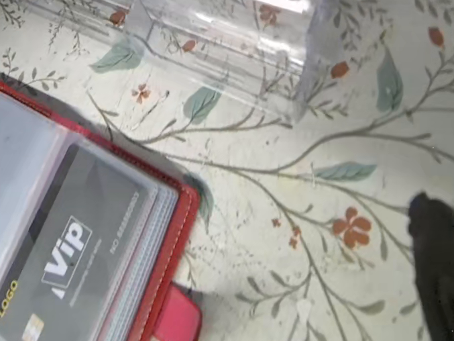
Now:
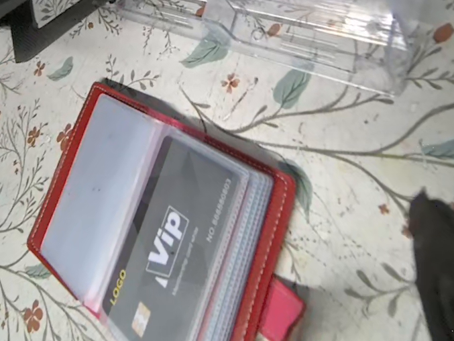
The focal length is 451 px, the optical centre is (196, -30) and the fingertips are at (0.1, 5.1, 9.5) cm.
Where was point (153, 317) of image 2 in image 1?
[46, 329]
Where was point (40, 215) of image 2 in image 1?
out of view
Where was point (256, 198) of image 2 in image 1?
[162, 211]
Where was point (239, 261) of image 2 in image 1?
[141, 271]
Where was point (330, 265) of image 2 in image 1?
[224, 272]
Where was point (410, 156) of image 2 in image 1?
[302, 176]
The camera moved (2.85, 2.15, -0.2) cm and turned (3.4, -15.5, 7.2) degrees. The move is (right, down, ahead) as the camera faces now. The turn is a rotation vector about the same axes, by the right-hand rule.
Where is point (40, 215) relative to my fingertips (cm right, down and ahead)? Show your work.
Same point in image 1: out of view, so can't triangulate
Estimated depth ≈ 29.0 cm
Right of the camera ≈ -10.0 cm
Down from the camera ≈ 14.7 cm
From the fingertips = (right, down, depth) - fingertips = (-10.0, 14.7, 29.0) - (0.1, 5.1, 9.5) = (-10.1, 9.6, 19.5) cm
Between the fingers? no
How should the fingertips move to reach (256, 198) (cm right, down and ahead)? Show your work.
Same point in image 1: (162, 211)
Lens distortion: small
Without the rotation = (162, 211) rotated by (-3.4, 15.5, -7.2) degrees = (320, 248)
Parallax in x = 320 - 256 = 64 px
Pixels from centre = 320 - 196 = 124 px
Depth = (focal length · move right - pixels from centre · move ahead) / parallax = (451 · 2.85 - 124 · (-0.2)) / 64 = (1285.35 - (-24.8)) / 64 = 1310.15 / 64 = 20.5 cm
Right of the camera ≈ 2.8 cm
Down from the camera ≈ 9.7 cm
From the fingertips = (right, down, depth) - fingertips = (2.8, 9.7, 20.5) - (0.1, 5.1, 9.5) = (2.7, 4.6, 11.0) cm
Between the fingers? no
